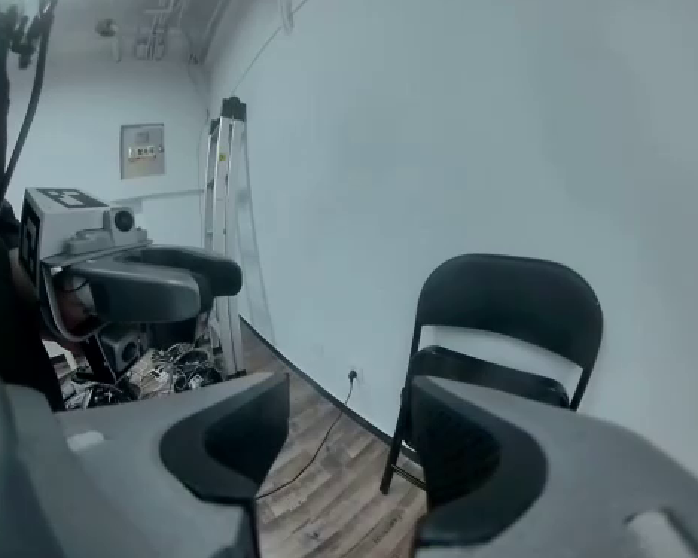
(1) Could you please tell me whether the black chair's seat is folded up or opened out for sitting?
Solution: Opened out for sitting
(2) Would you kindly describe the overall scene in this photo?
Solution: The photo shows the corner of a room with pale walls and a wood-look floor, seen past the two jaws of a gripper in the foreground. A black chair is near the wall on the right, and a ladder leans in the corner. On the left, there is another gripper-like device with black-and-white square markers, near a jumble of cables.
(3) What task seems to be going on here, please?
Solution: Someone appears to be handling or testing a pair of gripper devices, though nothing is being grasped between the nearest jaws.
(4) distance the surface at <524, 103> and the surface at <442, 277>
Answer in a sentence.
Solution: I'd say 0.476 metres.
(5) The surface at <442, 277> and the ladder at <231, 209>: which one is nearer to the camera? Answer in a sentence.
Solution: The surface at <442, 277> is in front.
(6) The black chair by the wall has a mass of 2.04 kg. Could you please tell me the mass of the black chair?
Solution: 2.04 kg
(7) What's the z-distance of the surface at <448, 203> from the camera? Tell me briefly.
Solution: Somewhere near 0.543 metres.
